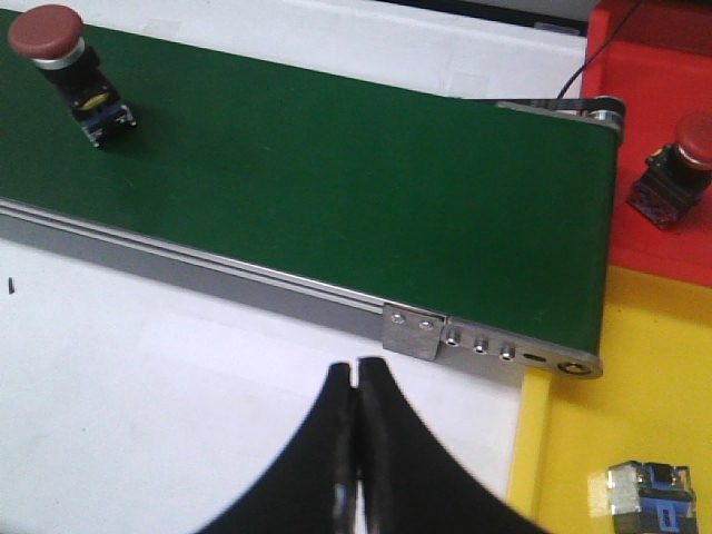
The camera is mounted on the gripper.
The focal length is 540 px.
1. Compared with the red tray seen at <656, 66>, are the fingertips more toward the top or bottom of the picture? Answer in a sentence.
The fingertips are closer to the bottom edge than the red tray seen at <656, 66>.
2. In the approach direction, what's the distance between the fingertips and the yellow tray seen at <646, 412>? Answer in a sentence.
The axial distance from the jaws to the yellow tray seen at <646, 412> is 167 mm.
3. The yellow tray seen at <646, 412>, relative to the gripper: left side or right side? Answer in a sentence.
To grasp the yellow tray seen at <646, 412>, the jaws have to slide right.
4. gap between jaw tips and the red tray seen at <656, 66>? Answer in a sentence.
The distance from the fingertips to the red tray seen at <656, 66> is 445 mm.
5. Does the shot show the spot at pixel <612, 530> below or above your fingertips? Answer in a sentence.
The spot at pixel <612, 530> appears below the fingertips in the shot.
